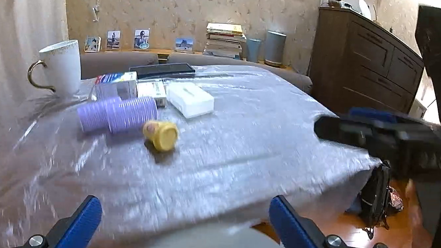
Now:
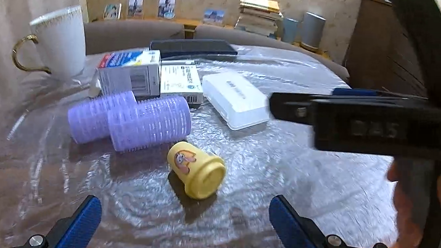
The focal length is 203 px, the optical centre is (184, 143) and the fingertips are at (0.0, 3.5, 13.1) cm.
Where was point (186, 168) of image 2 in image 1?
[153, 130]
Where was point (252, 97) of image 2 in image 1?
[200, 96]
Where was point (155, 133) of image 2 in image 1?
[135, 119]
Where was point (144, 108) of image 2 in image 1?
[128, 104]
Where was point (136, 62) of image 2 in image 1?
[120, 79]
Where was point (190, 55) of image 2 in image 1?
[159, 75]
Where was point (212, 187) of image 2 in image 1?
[170, 141]
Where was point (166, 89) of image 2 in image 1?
[141, 96]
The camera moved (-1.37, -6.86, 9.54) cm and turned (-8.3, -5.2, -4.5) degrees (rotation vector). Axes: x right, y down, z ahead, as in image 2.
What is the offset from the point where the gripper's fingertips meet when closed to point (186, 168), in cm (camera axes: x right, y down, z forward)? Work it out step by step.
Match in image 1: (153, 130)
Lens distortion: small
Without the rotation = (153, 130) rotated by (8.3, 5.2, 4.5) degrees = (174, 99)
Shift in y = 99 - 168 = -69 px
Pixels from centre = 99 - 143 = -44 px
Depth = (focal length * move down - pixels from centre * move ahead) / shift = (203 * (-6.86) - (-44) * 9.54) / (-69) = (-1392.58 - (-419.76)) / (-69) = -972.82 / (-69) = 14.1 cm
Right of the camera = (x - centre x) * depth / focal length = (186 - 184) * 14.1 / 203 = 0.1 cm
Down from the camera = (y - centre y) * depth / focal length = (168 - 143) * 14.1 / 203 = 1.7 cm
From the fingertips = (right, down, depth) - fingertips = (0.1, 1.7, 14.1) - (0.0, 3.5, 13.1) = (0.1, -1.8, 1.0) cm
Between the fingers? maybe
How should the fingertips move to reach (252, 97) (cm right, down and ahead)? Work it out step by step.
Match in image 1: (200, 96)
Lens distortion: small
Without the rotation = (200, 96) rotated by (8.3, 5.2, 4.5) degrees = (225, 65)
Shift in y = 65 - 97 = -32 px
Pixels from centre = 65 - 143 = -78 px
Depth = (focal length * move down - pixels from centre * move ahead) / shift = (203 * (-6.86) - (-78) * 9.54) / (-32) = (-1392.58 - (-744.12)) / (-32) = -648.46 / (-32) = 20.3 cm
Right of the camera ~ 7.2 cm
Down from the camera ~ -4.9 cm
From the fingertips = (right, down, depth) - fingertips = (7.2, -4.9, 20.3) - (0.0, 3.5, 13.1) = (7.2, -8.4, 7.2) cm
Between the fingers? no
